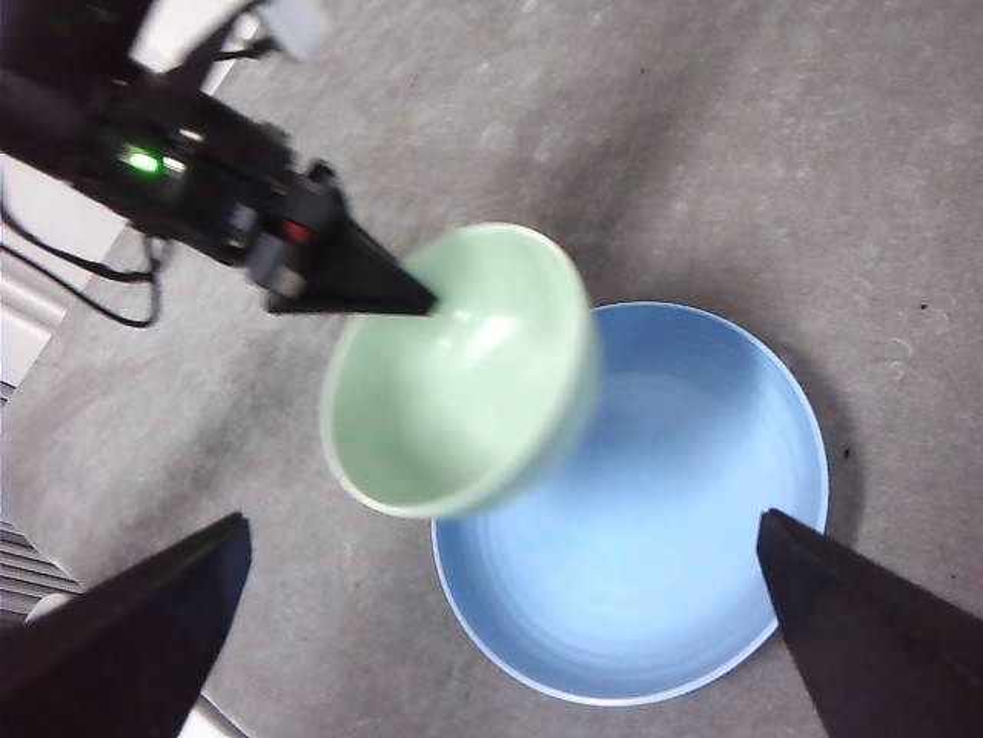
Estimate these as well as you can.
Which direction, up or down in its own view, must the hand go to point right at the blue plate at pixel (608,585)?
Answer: Down, in the camera frame.
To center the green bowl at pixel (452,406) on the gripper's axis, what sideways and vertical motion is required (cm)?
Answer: It's 2.7 centimetres to the left and 7.7 centimetres down in the gripper's frame.
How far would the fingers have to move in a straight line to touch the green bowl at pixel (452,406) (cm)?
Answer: It's 23.6 centimetres.
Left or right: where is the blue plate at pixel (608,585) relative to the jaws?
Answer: Confirmed: right.
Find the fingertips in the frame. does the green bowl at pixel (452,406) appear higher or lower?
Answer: The green bowl at pixel (452,406) is higher in the frame.
